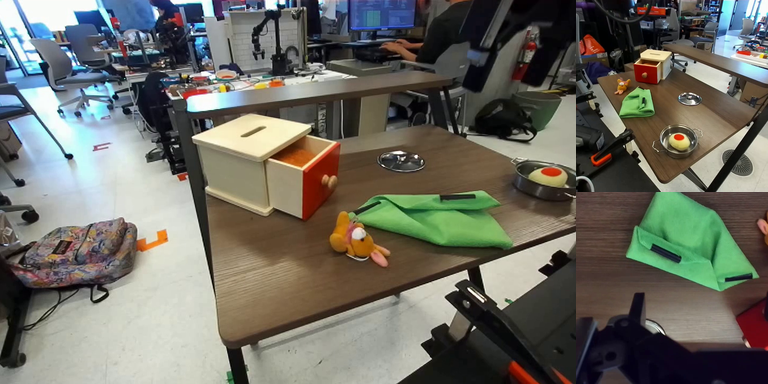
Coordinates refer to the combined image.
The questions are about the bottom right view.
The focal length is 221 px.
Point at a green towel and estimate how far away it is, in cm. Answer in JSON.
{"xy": [686, 235], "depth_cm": 32.8}
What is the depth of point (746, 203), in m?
0.327
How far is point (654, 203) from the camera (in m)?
0.309
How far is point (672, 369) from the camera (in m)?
0.078
